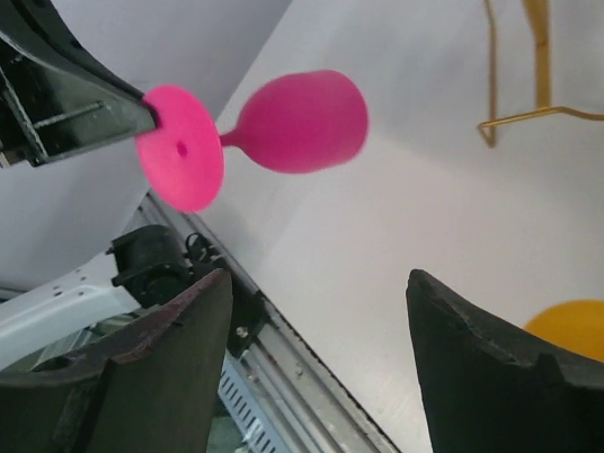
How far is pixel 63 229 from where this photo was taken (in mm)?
768

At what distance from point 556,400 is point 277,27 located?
2.489 ft

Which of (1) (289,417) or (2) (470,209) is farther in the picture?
(1) (289,417)

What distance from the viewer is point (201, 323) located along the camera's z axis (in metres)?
0.11

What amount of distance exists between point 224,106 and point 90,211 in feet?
0.98

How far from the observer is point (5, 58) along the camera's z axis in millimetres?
263

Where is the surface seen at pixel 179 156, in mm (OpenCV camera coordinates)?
(-72, -41, 263)

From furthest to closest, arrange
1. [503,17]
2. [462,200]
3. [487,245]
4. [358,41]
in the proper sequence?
[358,41] > [503,17] > [462,200] > [487,245]

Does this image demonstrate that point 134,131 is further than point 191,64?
No

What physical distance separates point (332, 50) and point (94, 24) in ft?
1.14

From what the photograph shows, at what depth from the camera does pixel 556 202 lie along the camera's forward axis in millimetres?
367

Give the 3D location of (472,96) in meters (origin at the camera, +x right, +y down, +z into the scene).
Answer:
(0.179, -0.136, 0.451)

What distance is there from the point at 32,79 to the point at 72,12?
1.439ft

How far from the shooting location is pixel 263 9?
763mm

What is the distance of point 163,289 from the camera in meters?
0.50

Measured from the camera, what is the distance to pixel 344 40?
23.96 inches

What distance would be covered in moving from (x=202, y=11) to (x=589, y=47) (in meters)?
0.56

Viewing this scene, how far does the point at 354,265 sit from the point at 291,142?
21.4 centimetres

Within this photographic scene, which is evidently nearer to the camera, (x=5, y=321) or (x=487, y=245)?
(x=487, y=245)

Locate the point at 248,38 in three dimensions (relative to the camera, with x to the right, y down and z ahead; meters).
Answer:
(-0.093, -0.329, 0.775)

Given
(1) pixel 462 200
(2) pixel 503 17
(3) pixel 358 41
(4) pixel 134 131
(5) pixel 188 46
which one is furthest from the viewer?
(5) pixel 188 46

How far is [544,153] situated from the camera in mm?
386

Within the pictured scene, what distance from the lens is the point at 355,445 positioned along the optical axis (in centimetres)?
41.4
